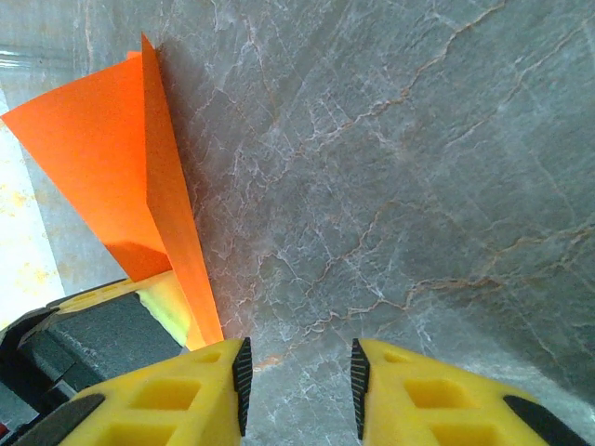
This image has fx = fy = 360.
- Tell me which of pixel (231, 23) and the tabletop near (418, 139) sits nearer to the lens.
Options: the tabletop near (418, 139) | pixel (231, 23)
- the tabletop near (418, 139)
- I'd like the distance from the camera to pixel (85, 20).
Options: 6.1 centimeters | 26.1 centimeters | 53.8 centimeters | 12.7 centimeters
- 26.1 centimeters
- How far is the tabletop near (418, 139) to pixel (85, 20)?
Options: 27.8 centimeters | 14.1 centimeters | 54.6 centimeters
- 27.8 centimeters
